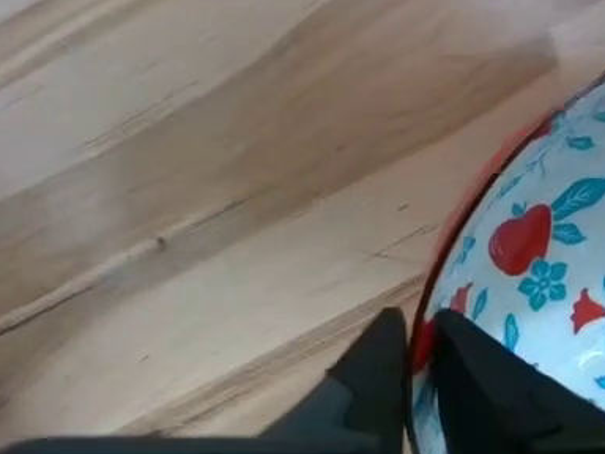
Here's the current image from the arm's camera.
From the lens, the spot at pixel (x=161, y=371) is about 13.9 cm away.
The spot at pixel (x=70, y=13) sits 11.3 cm from the camera.
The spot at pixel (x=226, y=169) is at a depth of 12.4 cm.
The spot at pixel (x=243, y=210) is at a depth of 12.7 cm.
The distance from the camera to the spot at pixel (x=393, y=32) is 11.6 cm.
